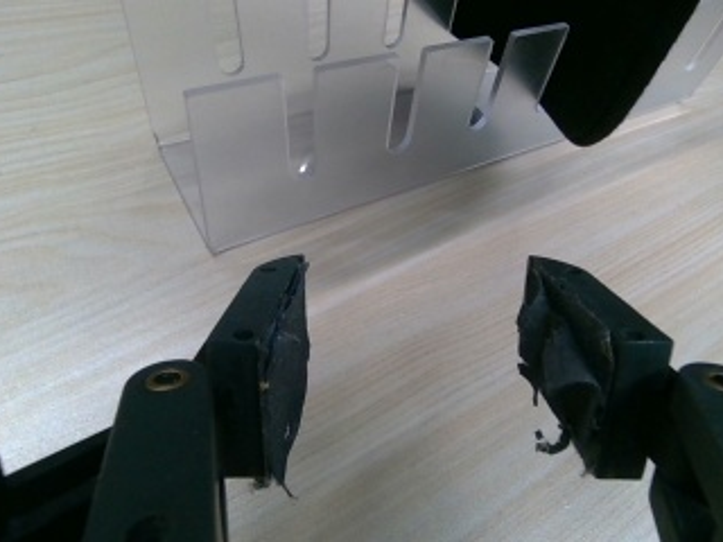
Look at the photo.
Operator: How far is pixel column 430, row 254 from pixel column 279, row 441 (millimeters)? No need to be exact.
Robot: 129 mm
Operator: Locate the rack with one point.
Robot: column 349, row 136
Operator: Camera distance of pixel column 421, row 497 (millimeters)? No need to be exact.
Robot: 141 mm
